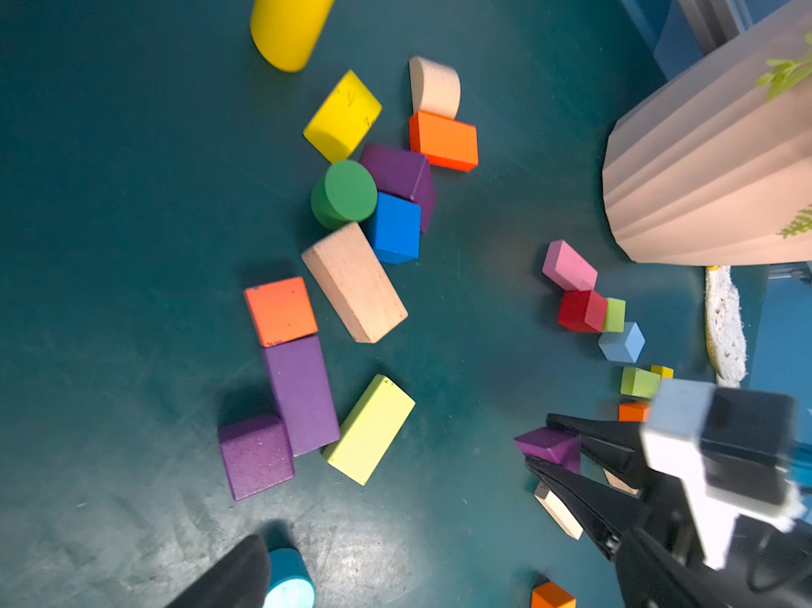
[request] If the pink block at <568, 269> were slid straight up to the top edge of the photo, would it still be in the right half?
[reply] yes
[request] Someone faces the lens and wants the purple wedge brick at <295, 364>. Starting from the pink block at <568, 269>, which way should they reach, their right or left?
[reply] right
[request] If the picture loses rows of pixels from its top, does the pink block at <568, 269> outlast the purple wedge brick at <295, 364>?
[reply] no
